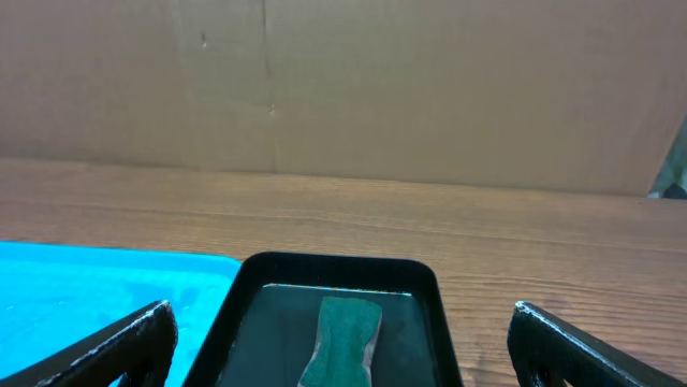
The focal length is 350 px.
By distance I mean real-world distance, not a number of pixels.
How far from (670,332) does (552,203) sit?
0.877 ft

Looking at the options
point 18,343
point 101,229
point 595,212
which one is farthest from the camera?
point 595,212

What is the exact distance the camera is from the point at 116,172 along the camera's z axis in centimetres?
63.4

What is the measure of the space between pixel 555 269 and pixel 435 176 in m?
0.265

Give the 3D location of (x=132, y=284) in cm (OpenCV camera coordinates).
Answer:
(-22.0, 9.7, 36.6)

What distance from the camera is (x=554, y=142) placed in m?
0.585

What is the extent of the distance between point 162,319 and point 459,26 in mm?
556

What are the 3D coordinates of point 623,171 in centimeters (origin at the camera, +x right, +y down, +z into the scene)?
(49.2, -3.6, 60.0)

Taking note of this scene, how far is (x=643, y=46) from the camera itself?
1.668ft

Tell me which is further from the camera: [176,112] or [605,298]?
[176,112]

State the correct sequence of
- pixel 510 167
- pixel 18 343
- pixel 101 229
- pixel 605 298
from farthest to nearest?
pixel 510 167
pixel 101 229
pixel 605 298
pixel 18 343

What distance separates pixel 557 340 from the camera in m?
0.074

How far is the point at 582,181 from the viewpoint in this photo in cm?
61.4

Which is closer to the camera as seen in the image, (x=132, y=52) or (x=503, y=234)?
(x=503, y=234)

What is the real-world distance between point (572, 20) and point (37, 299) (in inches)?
29.43

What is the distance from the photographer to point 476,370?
28.7 cm

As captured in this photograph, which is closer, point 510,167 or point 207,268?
point 207,268

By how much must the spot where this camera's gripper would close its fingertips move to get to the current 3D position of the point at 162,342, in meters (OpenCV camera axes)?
(-0.046, 0.004, -0.006)

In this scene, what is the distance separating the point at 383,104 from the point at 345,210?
0.625ft

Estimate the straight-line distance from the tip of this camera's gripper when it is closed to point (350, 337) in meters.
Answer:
0.198

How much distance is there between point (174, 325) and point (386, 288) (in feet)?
0.935

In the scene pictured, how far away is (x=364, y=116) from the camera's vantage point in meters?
0.590

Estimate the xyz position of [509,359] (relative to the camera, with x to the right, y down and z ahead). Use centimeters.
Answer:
(14.5, 14.3, 29.6)

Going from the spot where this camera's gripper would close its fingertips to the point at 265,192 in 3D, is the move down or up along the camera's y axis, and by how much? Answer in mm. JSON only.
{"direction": "up", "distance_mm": 33}

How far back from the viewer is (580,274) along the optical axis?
1.323 ft

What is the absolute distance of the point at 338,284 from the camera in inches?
14.22

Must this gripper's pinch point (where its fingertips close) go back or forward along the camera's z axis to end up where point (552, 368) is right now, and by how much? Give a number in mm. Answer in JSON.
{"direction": "back", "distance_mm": 18}
